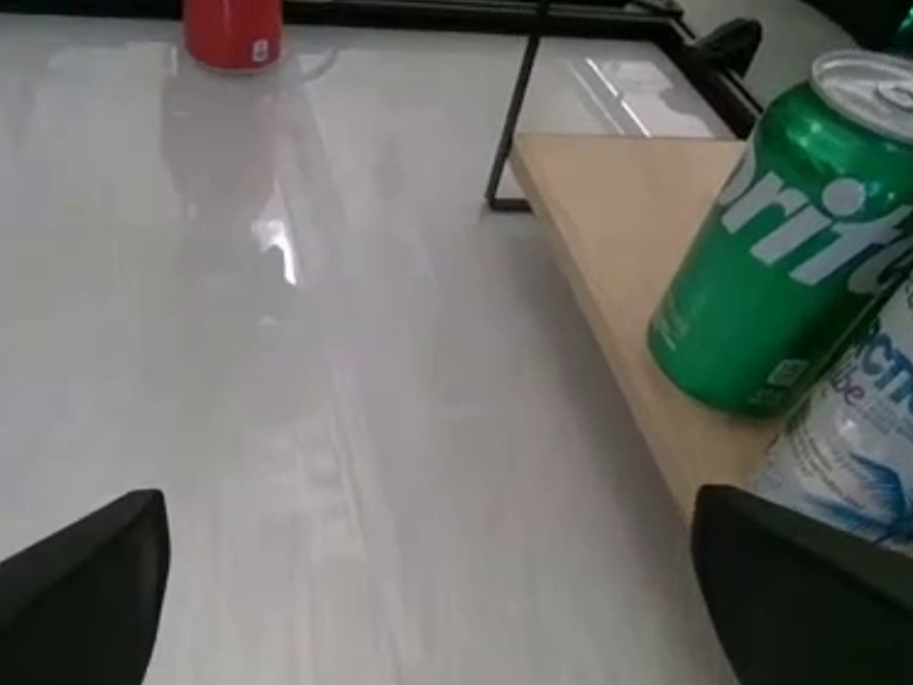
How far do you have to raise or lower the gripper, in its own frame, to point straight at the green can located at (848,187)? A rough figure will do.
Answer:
3 centimetres up
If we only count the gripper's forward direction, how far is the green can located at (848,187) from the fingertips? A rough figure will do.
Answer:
roughly 15 centimetres
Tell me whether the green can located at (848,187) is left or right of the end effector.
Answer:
right
